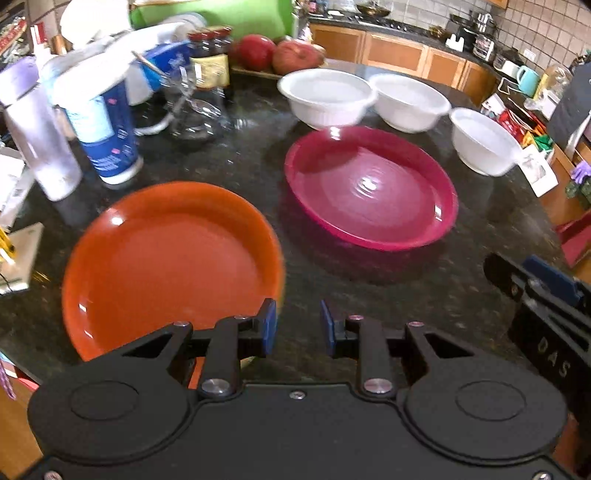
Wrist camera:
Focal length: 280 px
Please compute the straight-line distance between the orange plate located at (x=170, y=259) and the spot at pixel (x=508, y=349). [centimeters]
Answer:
31.9 cm
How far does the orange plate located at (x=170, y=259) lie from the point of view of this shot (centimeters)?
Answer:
22.0 cm
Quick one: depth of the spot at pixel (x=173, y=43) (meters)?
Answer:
0.330 m
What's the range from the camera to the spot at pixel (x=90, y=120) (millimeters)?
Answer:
198 mm
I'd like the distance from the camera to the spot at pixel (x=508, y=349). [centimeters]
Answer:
18.6 cm
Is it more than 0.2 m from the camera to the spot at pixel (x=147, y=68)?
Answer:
yes
